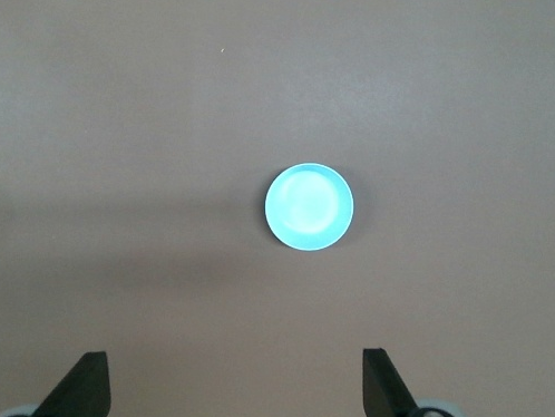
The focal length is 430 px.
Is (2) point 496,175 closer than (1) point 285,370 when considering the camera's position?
Yes

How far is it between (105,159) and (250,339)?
0.345 m

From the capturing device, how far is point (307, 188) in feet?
2.035

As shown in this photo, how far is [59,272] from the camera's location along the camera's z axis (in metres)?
0.646

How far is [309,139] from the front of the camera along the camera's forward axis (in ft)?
2.026

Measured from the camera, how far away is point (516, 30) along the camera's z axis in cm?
59.6

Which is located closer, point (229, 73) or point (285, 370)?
point (229, 73)

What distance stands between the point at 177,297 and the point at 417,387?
39.5 centimetres

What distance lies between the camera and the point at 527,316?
0.658 m

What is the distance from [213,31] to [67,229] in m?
0.360

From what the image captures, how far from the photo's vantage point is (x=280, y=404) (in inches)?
26.74

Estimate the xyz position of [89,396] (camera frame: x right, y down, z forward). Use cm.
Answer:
(-5.9, 5.8, 13.3)

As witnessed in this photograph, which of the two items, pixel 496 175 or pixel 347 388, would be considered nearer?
pixel 496 175

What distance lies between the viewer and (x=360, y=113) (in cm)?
61.2

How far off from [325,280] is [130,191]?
31.8 centimetres

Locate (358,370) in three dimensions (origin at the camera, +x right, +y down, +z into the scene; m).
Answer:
(0.124, 0.249, 0.669)

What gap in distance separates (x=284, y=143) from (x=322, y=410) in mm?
420

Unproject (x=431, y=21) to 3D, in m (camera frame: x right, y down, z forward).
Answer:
(0.213, -0.258, 0.594)

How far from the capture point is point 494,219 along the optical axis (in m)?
0.636

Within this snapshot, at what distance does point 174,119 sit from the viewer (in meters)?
0.612

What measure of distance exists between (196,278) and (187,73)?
30.0 centimetres
